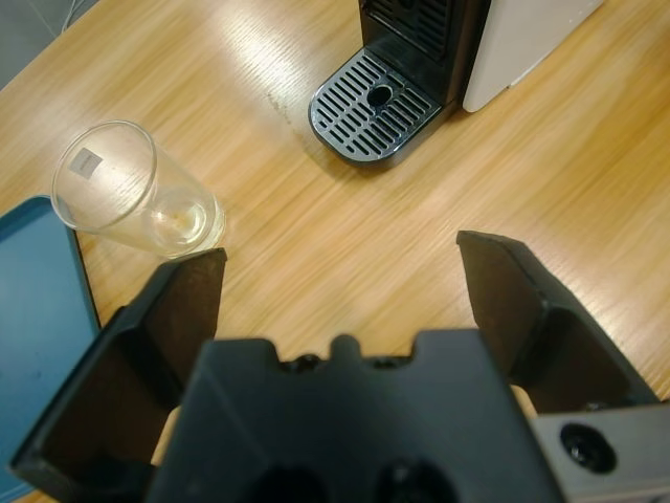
**Question:** What distance is there between the surface at (455, 218) and the surface at (417, 189)? [cm] Leave out the unit.
**Answer:** 3.7

**Question:** Is the surface at (417, 75) more in the foreground than the surface at (210, 65)? Answer yes or no.
**Answer:** yes

**Question:** Determine whether the surface at (343, 234) or the surface at (56, 102) is closer to the camera.
**Answer:** surface at (343, 234)

